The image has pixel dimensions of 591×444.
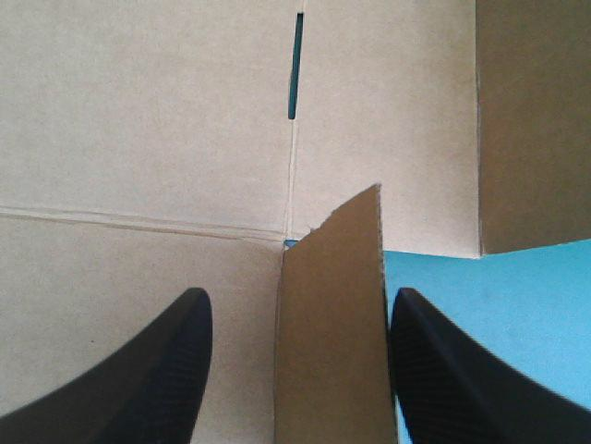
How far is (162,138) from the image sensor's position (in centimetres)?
20.9

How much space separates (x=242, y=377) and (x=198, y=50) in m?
0.153

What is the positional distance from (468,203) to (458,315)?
2.31 inches

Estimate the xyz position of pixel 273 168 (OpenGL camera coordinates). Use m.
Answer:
(-0.010, 0.015, -0.220)

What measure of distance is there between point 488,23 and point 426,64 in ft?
0.146

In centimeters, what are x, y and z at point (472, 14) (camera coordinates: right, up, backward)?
(10.4, 10.9, -27.0)

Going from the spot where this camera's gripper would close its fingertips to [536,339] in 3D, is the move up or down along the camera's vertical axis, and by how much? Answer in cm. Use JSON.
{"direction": "down", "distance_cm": 4.0}

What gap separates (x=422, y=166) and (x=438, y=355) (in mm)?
164

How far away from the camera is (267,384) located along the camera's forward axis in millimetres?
201

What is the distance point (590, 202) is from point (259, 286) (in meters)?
0.140

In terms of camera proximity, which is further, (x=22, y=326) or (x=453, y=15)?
(x=453, y=15)

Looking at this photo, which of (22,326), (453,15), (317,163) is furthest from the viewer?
(453,15)

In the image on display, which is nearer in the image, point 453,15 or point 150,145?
point 150,145

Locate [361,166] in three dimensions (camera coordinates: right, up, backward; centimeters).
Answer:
(3.4, 1.7, -23.1)

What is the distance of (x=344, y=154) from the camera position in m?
0.230

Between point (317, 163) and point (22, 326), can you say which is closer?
point (22, 326)

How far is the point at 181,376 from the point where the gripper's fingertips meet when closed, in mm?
37

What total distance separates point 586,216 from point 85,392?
184mm

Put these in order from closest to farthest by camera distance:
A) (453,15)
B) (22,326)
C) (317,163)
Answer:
(22,326) < (317,163) < (453,15)

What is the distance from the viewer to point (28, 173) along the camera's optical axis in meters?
0.192

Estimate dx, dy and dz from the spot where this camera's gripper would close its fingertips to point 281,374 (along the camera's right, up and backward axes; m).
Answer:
(-0.007, -0.041, -0.071)

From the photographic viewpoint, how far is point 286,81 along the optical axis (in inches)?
9.06

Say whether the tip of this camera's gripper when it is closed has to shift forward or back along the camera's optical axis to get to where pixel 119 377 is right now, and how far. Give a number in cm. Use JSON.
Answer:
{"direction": "back", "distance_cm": 4.5}

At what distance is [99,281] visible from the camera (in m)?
0.192

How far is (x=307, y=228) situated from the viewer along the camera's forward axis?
21.8 centimetres

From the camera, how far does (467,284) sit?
23.4 centimetres

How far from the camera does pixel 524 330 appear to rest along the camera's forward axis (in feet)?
0.779
